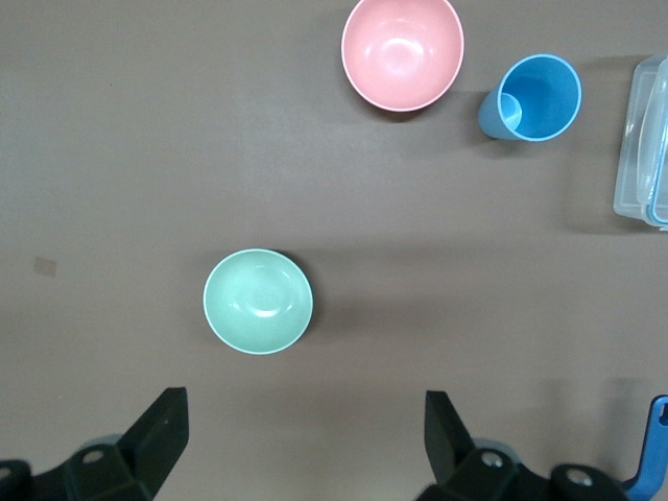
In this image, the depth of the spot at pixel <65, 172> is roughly 527 millimeters.
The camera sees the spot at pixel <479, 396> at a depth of 568 millimeters.
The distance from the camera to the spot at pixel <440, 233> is 531 millimeters.
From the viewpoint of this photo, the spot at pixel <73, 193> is 532 millimeters away.
